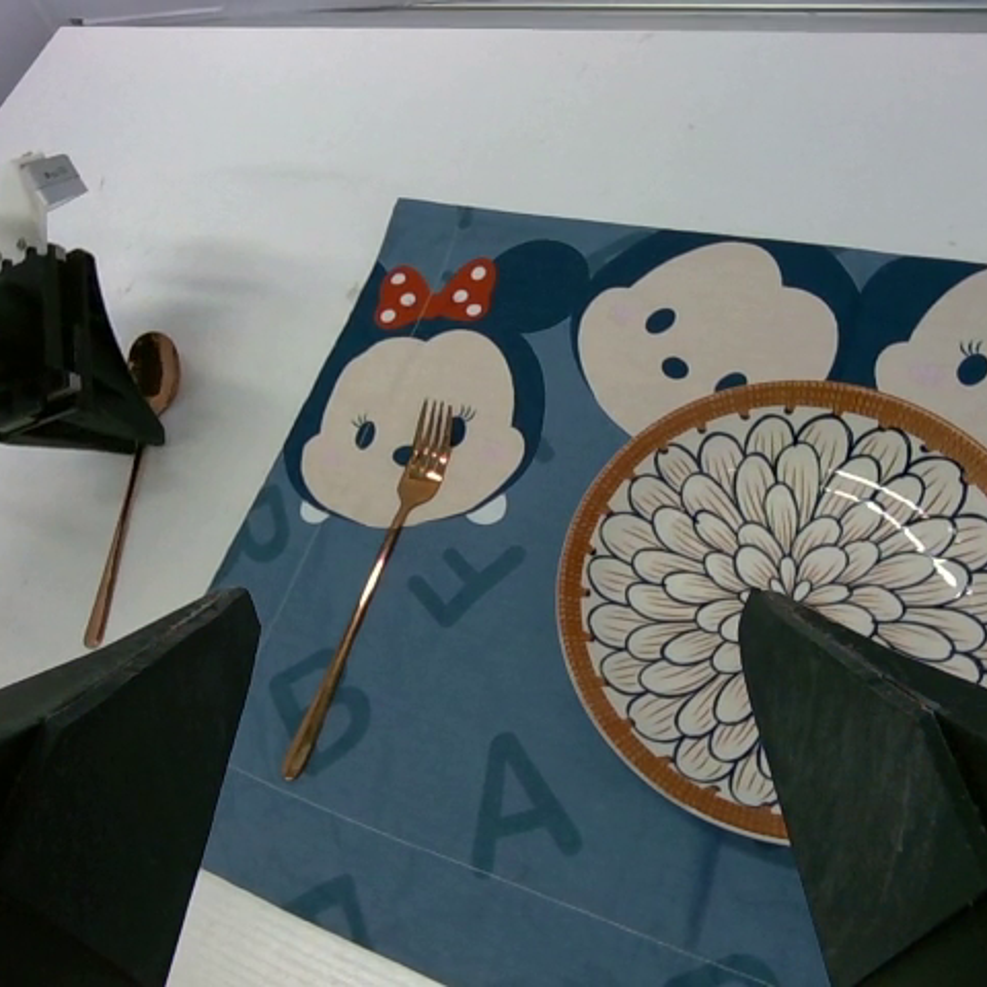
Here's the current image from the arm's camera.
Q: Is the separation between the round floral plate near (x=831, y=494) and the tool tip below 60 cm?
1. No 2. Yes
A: 2
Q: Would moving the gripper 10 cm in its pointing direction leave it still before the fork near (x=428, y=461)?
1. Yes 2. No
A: 1
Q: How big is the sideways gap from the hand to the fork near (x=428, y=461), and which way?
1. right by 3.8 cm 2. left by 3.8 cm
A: 2
